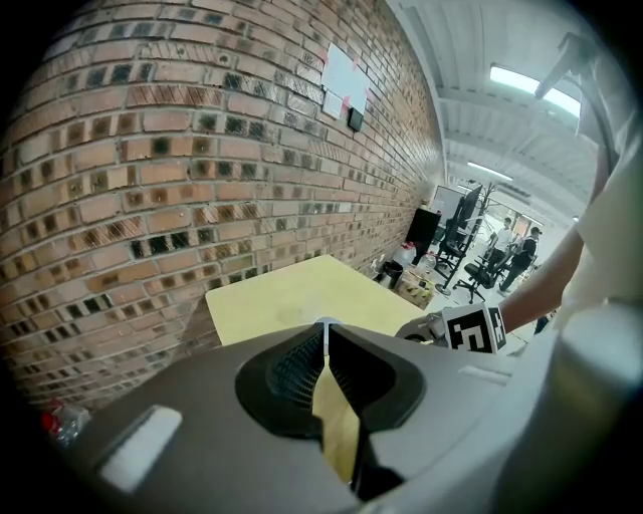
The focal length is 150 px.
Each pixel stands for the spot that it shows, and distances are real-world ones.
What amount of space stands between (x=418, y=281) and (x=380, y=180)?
50.47 inches

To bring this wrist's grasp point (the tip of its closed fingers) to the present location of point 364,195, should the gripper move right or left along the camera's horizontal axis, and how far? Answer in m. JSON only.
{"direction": "right", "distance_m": 0.245}

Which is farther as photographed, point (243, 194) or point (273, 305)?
point (273, 305)

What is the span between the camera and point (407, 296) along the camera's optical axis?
5.088 feet

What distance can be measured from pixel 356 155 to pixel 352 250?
24.83 inches

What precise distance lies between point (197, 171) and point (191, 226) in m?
0.145

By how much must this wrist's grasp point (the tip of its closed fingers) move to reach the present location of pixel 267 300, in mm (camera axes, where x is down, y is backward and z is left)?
(104, -355, 188)

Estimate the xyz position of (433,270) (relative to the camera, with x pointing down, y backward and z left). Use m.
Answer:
(0.348, -2.542, -2.132)

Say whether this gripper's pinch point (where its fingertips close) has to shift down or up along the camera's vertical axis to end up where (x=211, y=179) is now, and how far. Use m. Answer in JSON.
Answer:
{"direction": "up", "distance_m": 0.244}

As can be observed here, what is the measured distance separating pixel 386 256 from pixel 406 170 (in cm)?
109.7

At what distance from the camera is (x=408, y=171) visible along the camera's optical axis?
50.64 inches

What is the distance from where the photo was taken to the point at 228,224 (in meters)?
0.407

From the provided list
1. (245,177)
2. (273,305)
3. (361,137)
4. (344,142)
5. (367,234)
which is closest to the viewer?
(245,177)

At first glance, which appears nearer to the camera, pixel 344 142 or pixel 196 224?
pixel 196 224

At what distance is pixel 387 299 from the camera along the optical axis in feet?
1.857

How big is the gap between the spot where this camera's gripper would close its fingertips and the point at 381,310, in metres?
0.471

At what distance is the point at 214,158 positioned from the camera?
0.979 feet

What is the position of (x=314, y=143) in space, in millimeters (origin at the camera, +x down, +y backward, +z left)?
(-404, -486, 30)

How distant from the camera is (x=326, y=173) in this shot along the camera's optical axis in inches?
23.31

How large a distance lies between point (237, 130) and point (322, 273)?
1.957 feet

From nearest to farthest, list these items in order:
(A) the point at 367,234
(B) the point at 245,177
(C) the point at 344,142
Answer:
(B) the point at 245,177
(C) the point at 344,142
(A) the point at 367,234

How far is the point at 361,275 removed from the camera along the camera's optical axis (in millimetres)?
703

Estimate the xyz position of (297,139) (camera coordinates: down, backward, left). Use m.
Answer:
(-0.381, -0.434, 0.084)

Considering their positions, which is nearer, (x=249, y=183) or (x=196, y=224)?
(x=196, y=224)

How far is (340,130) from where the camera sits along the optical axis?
0.530 metres

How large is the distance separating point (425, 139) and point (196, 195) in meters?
2.205

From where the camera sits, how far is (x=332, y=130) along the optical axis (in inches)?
19.84
